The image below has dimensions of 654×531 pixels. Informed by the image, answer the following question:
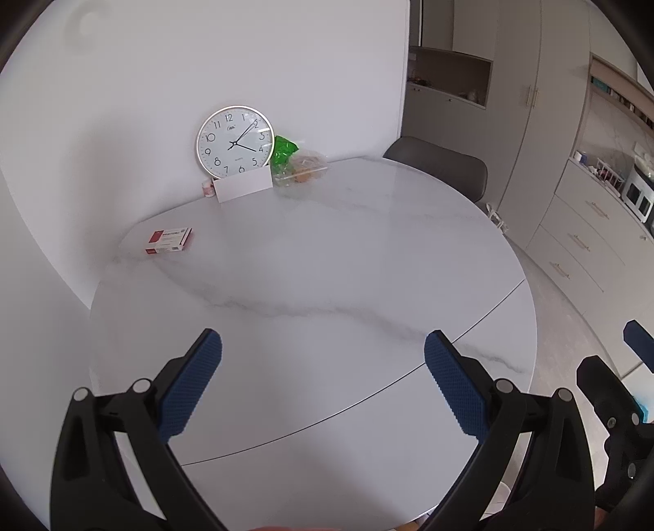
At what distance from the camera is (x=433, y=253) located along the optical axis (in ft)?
1.961

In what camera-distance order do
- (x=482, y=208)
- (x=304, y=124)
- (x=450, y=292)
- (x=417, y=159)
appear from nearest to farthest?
(x=450, y=292) < (x=304, y=124) < (x=417, y=159) < (x=482, y=208)

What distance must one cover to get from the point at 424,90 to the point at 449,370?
103.63 inches

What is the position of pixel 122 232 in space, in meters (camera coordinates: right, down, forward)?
(-0.726, -0.122, 0.698)

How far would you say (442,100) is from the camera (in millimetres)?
1729

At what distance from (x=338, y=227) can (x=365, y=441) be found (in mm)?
511

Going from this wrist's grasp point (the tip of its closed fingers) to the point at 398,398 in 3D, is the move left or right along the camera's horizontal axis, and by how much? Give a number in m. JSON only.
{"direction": "right", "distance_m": 0.127}

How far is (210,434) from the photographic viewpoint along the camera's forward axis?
32.0cm

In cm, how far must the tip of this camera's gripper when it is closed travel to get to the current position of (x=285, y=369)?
32.0

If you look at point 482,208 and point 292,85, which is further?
point 482,208

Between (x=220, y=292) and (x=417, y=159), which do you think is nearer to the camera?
(x=220, y=292)

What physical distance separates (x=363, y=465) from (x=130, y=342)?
1.726 ft

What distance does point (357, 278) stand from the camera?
0.545 m

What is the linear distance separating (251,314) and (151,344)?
239mm

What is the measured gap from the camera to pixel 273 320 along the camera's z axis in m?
0.478

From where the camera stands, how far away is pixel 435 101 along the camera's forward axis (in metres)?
1.805

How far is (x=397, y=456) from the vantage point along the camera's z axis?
0.297m

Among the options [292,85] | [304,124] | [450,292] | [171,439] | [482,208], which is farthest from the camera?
[482,208]

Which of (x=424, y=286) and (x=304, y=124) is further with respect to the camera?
(x=304, y=124)

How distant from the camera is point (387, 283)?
1.752 feet

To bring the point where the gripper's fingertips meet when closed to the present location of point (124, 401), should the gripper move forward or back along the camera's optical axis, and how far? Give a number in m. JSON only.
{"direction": "back", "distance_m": 0.076}

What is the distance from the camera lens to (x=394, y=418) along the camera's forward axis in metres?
0.343

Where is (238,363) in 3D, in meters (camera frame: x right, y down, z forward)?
(-0.150, 0.175, 0.414)

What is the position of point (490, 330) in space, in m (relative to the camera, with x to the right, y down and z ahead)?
(0.358, 0.137, 0.438)

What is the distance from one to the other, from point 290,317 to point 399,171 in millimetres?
728

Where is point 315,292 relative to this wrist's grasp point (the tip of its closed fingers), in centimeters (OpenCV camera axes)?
(-1.3, 2.0, 39.1)

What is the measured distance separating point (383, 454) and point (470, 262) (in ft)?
1.640
